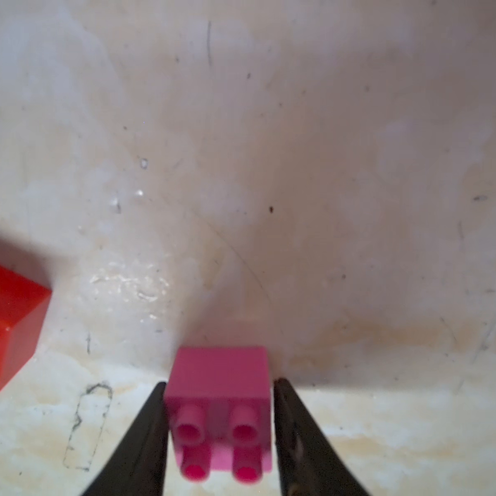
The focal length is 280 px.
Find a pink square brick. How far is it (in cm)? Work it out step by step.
Pixel: (218, 391)
Edge pixels: (168, 415), (270, 415)
Span in the image = 270 − 168 = 102 px
True span ≈ 3.1 cm
Distance from the camera = focal length × true span / span in the image = 280 × 3.1 / 102 = 8.5 cm
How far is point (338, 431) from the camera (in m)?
0.110
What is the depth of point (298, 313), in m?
0.094
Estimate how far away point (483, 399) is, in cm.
10.0
